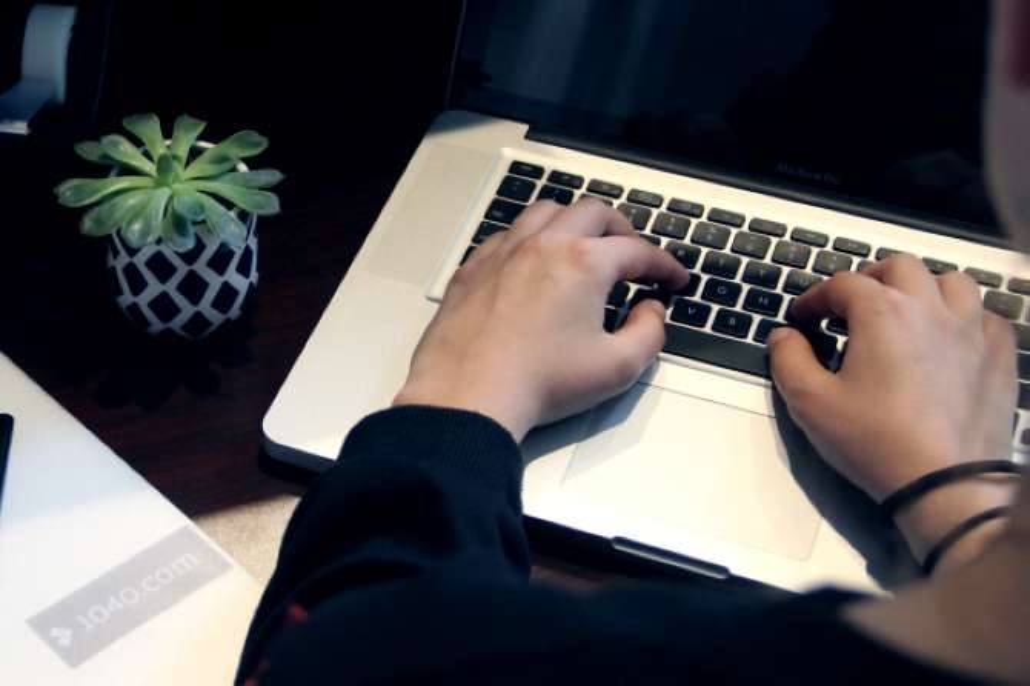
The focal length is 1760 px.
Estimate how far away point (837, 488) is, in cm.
75.6
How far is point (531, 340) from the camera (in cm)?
76.4
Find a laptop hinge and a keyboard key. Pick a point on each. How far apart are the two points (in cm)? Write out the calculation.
Laptop hinge: pixel (766, 186), depth: about 88.6 cm
Keyboard key: pixel (717, 349), depth: about 80.9 cm
Offset across the image: about 8.8 cm
Depth offset = 88.6 - 80.9 = 7.7 cm
Straight-line distance = sqrt(offset across the image^2 + depth offset^2) = sqrt(8.8^2 + 7.7^2) = 11.7 cm
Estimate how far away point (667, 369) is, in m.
0.80
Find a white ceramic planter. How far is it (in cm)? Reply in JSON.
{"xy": [183, 282], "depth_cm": 79.6}
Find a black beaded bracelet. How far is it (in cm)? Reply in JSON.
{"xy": [960, 534], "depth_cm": 70.6}
